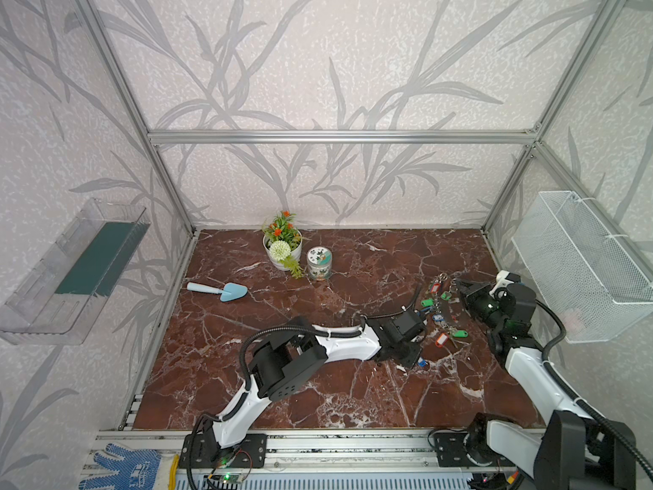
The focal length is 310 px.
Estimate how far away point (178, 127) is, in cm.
96.3
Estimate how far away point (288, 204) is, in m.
1.21
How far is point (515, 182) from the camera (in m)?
1.08
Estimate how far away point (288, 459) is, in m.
0.74
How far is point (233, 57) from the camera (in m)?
0.82
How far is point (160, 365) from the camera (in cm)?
89.3
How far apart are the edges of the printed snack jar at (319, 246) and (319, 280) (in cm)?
11.3
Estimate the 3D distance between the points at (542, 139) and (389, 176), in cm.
47.3
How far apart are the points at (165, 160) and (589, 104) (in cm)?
124.1
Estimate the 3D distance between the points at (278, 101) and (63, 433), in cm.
97.2
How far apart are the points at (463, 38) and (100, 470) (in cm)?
137.1
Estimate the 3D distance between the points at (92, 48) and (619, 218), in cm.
132.6
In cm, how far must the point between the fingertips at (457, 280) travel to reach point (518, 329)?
22.4
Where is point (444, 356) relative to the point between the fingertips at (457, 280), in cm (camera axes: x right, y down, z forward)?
-1.6, 22.5, 5.4
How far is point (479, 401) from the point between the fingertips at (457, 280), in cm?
32.5
